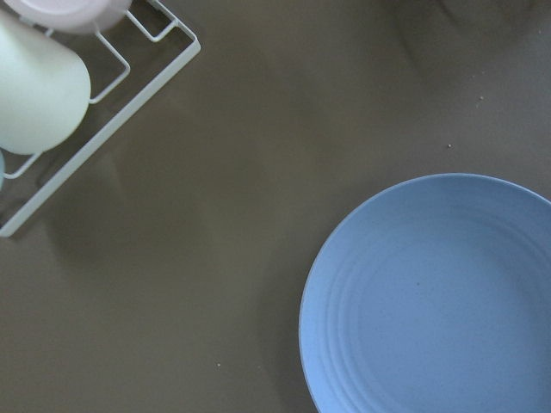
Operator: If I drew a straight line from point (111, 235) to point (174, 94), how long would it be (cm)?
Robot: 13 centimetres
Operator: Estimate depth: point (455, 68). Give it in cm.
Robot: 33 centimetres
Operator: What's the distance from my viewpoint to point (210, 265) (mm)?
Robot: 316 millimetres
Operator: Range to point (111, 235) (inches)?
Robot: 13 inches
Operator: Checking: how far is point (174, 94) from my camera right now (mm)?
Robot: 336 millimetres
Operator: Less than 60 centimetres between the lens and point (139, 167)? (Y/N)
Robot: Y
